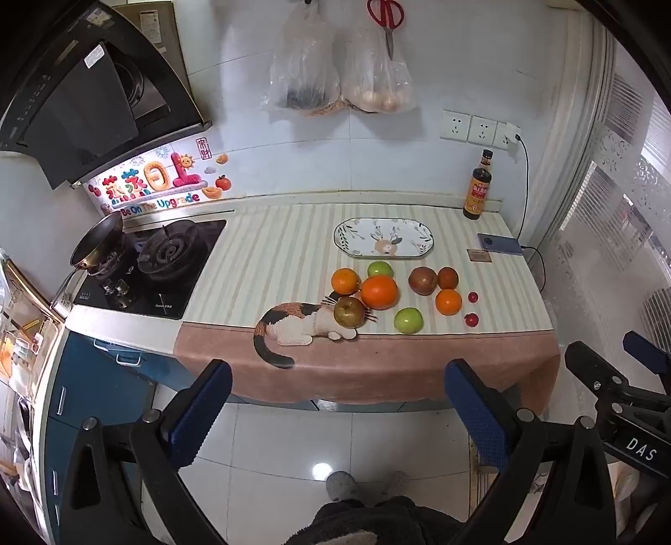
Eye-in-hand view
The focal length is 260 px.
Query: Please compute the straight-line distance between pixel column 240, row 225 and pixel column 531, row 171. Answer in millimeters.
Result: 995 millimetres
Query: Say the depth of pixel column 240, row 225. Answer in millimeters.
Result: 803 millimetres
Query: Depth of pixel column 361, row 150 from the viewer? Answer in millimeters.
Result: 685 millimetres
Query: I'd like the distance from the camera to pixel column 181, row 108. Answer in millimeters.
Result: 471 millimetres
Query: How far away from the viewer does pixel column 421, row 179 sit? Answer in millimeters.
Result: 748 millimetres
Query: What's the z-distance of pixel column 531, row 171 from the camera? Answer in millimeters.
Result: 603 millimetres
